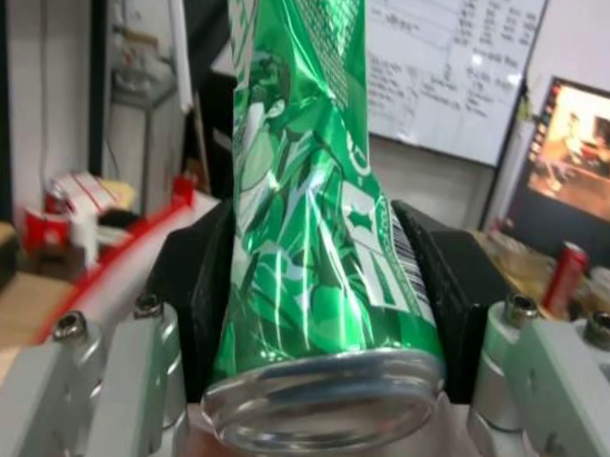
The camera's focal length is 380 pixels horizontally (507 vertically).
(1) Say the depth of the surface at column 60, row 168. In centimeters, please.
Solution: Roughly 108.0 cm
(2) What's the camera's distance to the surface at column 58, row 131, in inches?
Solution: Roughly 40.8 in
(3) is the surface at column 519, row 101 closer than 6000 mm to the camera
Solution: Yes
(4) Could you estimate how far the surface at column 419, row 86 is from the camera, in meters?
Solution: Roughly 2.334 m
